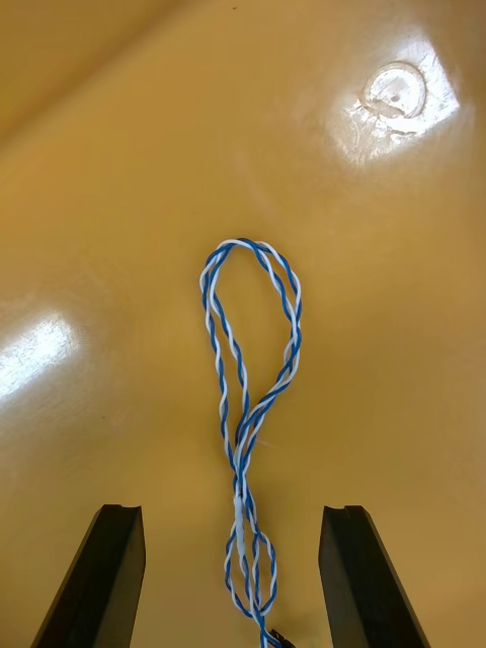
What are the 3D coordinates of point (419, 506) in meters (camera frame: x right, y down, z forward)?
(0.064, 0.064, 0.137)

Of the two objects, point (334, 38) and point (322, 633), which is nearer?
point (334, 38)

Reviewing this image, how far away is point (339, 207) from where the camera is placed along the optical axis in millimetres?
121

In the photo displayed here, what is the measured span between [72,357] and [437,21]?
5.85 inches

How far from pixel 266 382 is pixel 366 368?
0.106 feet

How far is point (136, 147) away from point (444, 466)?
0.144 metres

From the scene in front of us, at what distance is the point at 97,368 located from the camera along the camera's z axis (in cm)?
13.2

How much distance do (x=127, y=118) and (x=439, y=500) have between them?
0.161 meters

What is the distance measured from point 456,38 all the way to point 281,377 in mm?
110

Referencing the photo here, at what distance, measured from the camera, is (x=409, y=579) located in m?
0.143

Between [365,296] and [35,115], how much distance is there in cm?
11.5

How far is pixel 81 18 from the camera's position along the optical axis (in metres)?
0.114

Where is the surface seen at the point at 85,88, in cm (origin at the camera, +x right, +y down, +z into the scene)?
(-4.4, -7.0, 11.8)

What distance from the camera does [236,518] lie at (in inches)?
5.39

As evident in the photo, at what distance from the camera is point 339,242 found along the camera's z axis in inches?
4.83

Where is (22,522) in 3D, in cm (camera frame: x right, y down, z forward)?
(-7.7, 7.3, 14.4)

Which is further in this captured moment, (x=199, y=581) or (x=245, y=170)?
(x=199, y=581)

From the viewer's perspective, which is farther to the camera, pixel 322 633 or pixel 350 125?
pixel 322 633

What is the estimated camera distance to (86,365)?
0.132 meters

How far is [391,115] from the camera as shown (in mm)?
116

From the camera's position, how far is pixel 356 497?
13.8 centimetres
